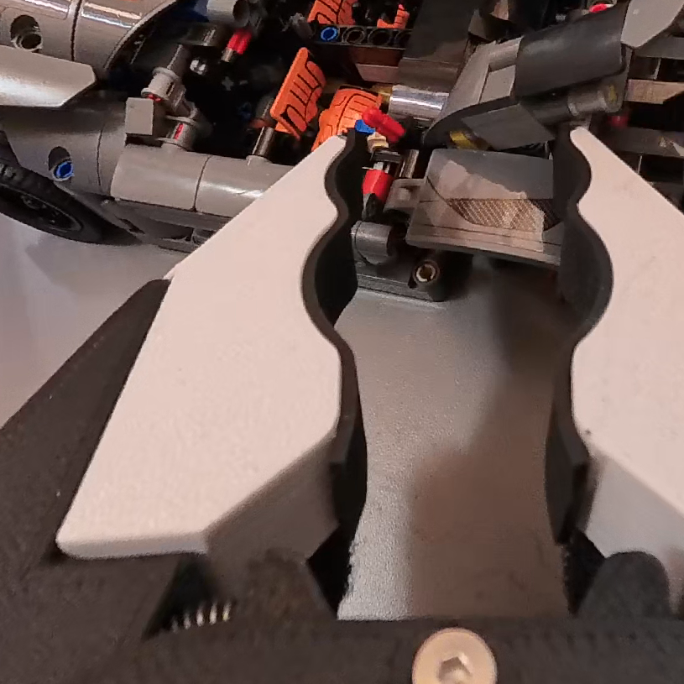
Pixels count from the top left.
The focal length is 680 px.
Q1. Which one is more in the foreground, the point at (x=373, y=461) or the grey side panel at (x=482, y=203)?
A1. The grey side panel at (x=482, y=203)

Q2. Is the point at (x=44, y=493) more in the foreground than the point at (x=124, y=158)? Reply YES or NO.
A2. YES

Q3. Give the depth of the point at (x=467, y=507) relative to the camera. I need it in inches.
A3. Roughly 7 inches

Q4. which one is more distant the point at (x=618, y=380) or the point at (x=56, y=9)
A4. The point at (x=56, y=9)

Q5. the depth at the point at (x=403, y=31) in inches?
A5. Roughly 7 inches

